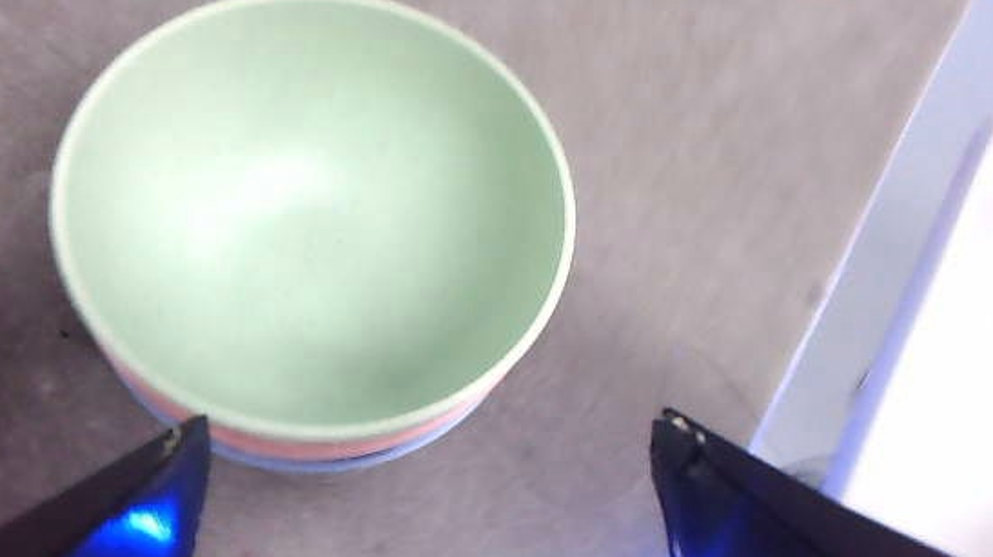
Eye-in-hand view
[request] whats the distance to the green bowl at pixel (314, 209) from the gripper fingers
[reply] 229 millimeters.
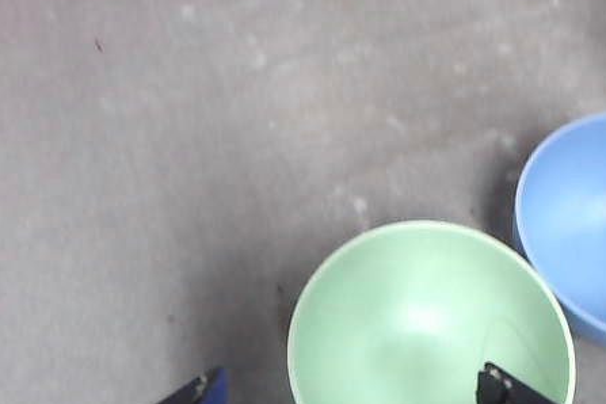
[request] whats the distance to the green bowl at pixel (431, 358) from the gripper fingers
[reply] 266 millimeters.
